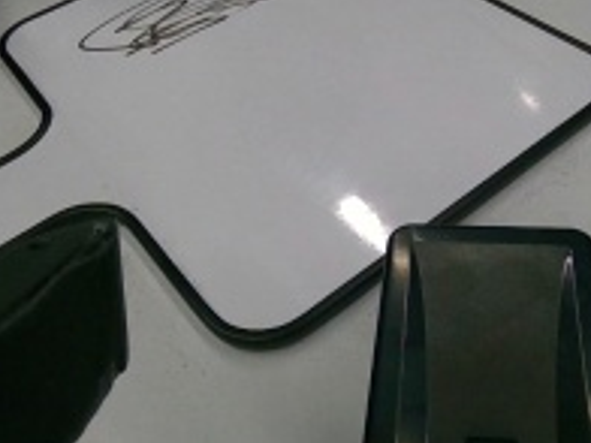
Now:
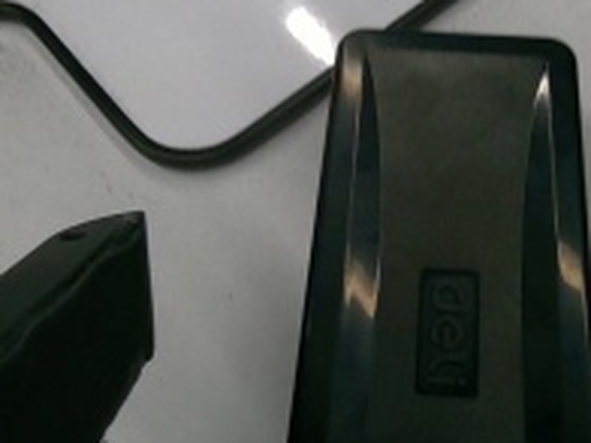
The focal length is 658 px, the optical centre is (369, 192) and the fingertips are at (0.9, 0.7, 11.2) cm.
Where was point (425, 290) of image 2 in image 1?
out of view
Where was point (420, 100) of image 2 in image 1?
[460, 285]
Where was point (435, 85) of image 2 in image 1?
[472, 272]
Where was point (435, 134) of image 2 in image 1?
[474, 314]
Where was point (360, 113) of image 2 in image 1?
[407, 296]
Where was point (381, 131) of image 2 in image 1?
[426, 312]
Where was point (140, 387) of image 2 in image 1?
out of view
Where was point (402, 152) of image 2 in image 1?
[445, 331]
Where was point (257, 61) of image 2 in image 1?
[318, 252]
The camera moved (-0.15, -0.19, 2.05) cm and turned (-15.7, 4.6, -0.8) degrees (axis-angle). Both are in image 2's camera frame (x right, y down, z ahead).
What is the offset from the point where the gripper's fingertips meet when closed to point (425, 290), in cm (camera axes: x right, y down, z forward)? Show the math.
In image 1: out of view, so can't triangulate
Depth ≈ 10.9 cm
Right of the camera = (x - centre x) * depth / focal length = (425 - 369) * 10.9 / 658 = 0.9 cm
Down from the camera = (y - centre y) * depth / focal length = (290 - 192) * 10.9 / 658 = 1.6 cm
Offset = (right, down, depth) - fingertips = (0.9, 1.6, 10.9) - (0.9, 0.7, 11.2) = (0.0, 0.9, -0.3) cm
If I closed now, would that point be between the fingertips? yes
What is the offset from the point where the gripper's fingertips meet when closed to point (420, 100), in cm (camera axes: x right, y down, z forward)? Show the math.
In image 1: (460, 285)
Lens distortion: small
With the camera's turn undone = (460, 285) rotated by (15.7, -4.6, 0.8) degrees = (406, 104)
Disparity in x = 406 - 420 = -14 px
Pixels from centre = 406 - 369 = 37 px
Depth = (focal length * move right - pixels from centre * move ahead) / disparity = (658 * (-0.15) - 37 * 2.05) / (-14) = (-98.7 - 75.85) / (-14) = -174.55 / (-14) = 12.5 cm
Right of the camera = (x - centre x) * depth / focal length = (420 - 369) * 12.5 / 658 = 1.0 cm
Down from the camera = (y - centre y) * depth / focal length = (100 - 192) * 12.5 / 658 = -1.7 cm
Offset = (right, down, depth) - fingertips = (1.0, -1.7, 12.5) - (0.9, 0.7, 11.2) = (0.1, -2.4, 1.3) cm
If I closed now, would that point be between the fingertips? no
